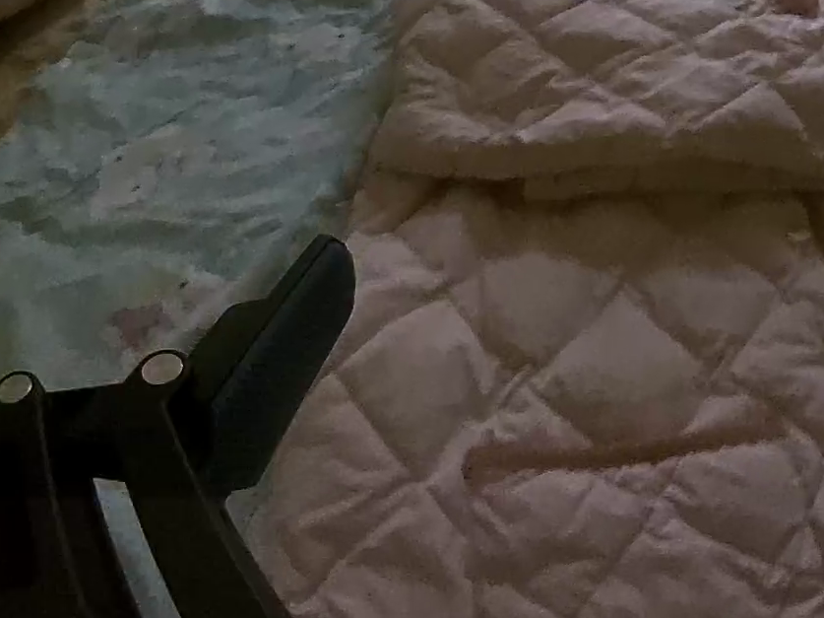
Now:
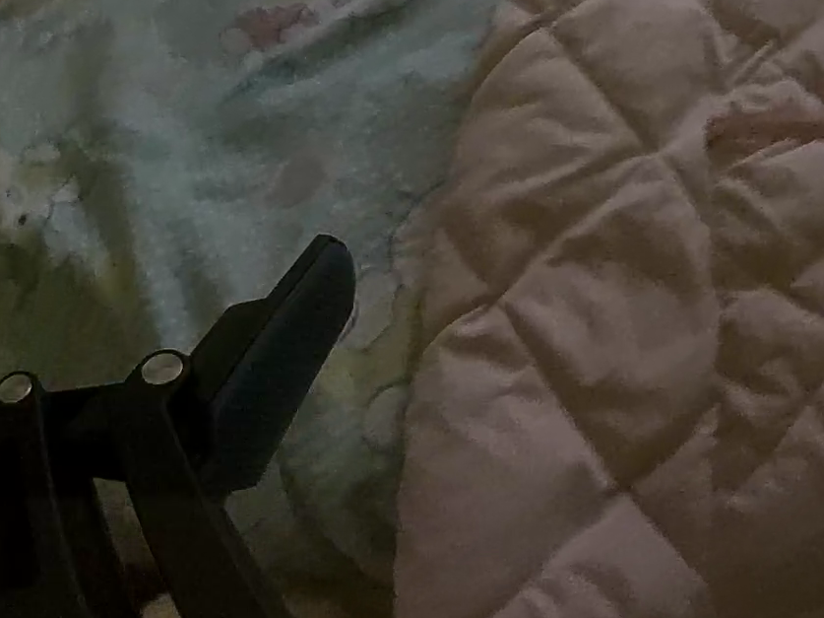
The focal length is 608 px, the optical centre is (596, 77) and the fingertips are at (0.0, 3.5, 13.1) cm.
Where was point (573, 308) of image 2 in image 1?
[368, 598]
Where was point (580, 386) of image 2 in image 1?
out of view
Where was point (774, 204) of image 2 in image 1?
[510, 527]
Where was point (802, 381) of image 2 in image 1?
out of view
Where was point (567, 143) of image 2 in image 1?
[352, 482]
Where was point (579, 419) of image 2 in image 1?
out of view
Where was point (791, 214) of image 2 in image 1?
[523, 535]
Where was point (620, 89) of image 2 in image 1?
[391, 432]
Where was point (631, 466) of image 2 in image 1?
out of view
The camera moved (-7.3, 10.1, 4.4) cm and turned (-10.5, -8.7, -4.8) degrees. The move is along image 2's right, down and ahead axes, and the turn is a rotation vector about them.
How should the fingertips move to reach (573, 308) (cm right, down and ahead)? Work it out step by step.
In image 1: (368, 598)
Lens distortion: too large to triangulate
Depth by eye ≈ 16.7 cm
Right of the camera ≈ -0.7 cm
Down from the camera ≈ 6.7 cm
From the fingertips = (right, down, depth) - fingertips = (-0.7, 6.7, 16.7) - (0.0, 3.5, 13.1) = (-0.7, 3.2, 3.6) cm
Between the fingers? no
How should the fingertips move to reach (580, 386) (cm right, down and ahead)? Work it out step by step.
In image 1: out of view, so can't triangulate
Depth by eye ≈ 15.2 cm
Right of the camera ≈ -0.4 cm
Down from the camera ≈ 8.5 cm
From the fingertips = (right, down, depth) - fingertips = (-0.4, 8.5, 15.2) - (0.0, 3.5, 13.1) = (-0.4, 5.0, 2.1) cm
Between the fingers? no
